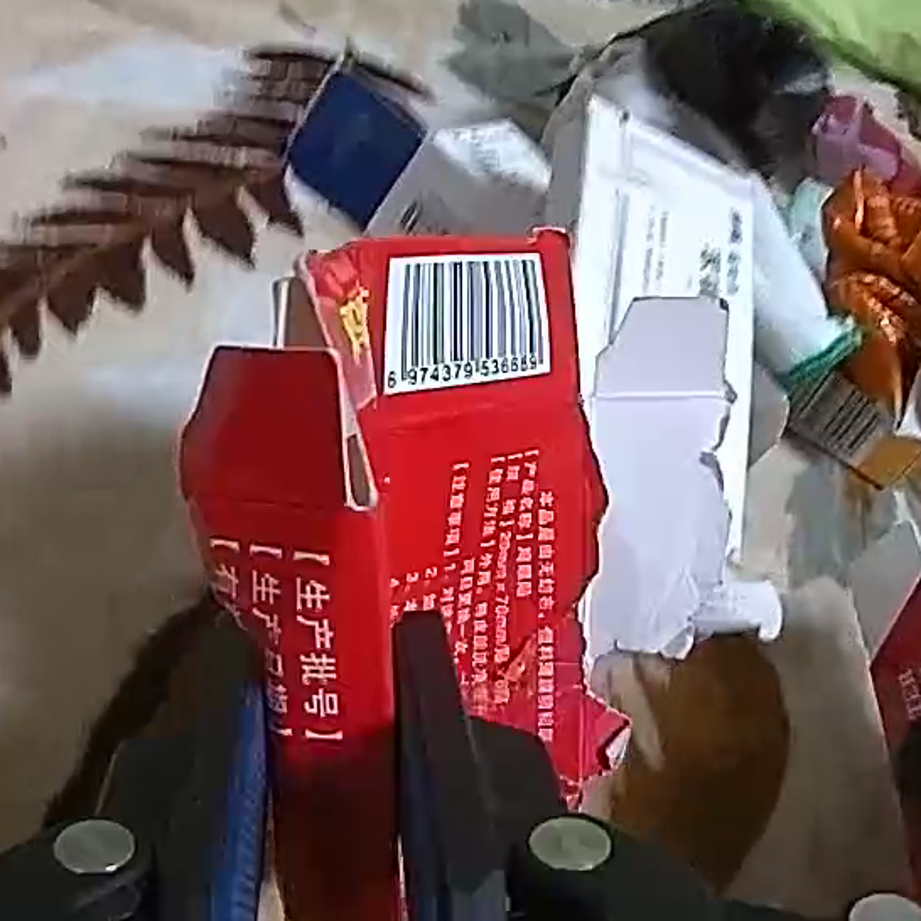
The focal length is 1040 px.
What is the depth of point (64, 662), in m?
0.163
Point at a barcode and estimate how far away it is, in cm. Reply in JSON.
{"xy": [463, 321], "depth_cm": 12.7}
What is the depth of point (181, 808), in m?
0.080
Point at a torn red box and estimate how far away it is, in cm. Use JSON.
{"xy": [442, 427], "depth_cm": 12.2}
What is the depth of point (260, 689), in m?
0.101
